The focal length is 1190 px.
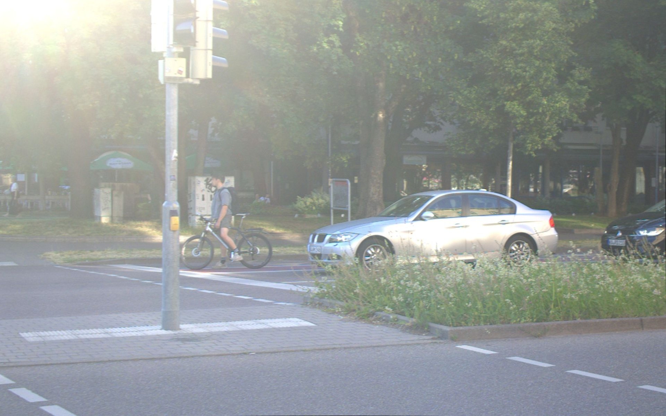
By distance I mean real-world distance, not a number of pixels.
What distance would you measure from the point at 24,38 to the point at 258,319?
74.0 feet

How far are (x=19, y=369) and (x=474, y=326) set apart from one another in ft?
13.5

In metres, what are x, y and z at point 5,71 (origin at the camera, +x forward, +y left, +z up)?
(29.64, 8.11, 3.27)

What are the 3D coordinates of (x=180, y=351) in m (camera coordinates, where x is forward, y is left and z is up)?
(9.94, 1.25, -1.23)

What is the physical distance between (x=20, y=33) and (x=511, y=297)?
2079cm

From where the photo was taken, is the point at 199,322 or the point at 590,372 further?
the point at 199,322

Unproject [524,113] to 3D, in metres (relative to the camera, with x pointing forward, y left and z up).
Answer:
(29.12, -4.75, 2.21)

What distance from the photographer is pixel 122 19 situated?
28141mm

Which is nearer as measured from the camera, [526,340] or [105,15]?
[526,340]

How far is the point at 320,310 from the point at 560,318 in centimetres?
275

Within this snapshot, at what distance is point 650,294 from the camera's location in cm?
1199

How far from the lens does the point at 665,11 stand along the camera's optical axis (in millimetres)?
34548

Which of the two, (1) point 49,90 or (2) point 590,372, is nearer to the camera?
(2) point 590,372

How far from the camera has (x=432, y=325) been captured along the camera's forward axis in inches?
424

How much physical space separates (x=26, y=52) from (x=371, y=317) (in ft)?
63.2

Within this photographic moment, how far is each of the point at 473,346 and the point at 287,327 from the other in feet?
6.26

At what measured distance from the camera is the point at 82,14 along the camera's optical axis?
28175mm

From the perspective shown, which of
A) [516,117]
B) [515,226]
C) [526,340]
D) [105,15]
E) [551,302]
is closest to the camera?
[526,340]

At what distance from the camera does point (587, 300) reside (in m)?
11.1

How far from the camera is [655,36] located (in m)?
38.7

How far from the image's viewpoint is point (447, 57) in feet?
102

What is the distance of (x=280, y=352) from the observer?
32.6ft

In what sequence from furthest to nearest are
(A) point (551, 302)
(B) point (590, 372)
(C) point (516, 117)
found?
(C) point (516, 117) → (A) point (551, 302) → (B) point (590, 372)
